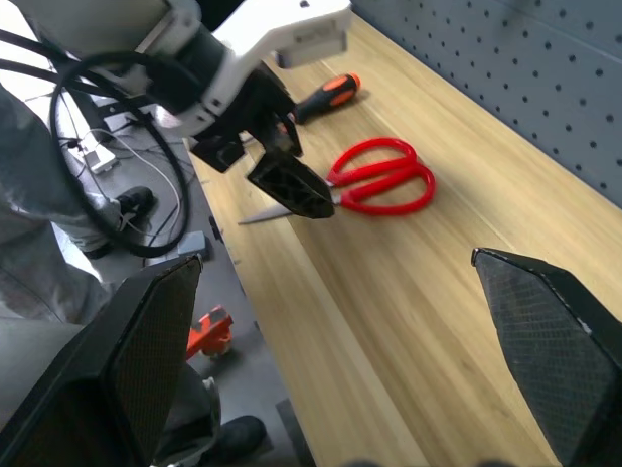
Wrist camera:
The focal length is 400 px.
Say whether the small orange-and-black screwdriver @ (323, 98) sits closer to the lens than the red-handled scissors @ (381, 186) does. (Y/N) N
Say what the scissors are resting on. The scissors are resting on the table.
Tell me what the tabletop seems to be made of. The tabletop seems to be made of light-coloured wood.
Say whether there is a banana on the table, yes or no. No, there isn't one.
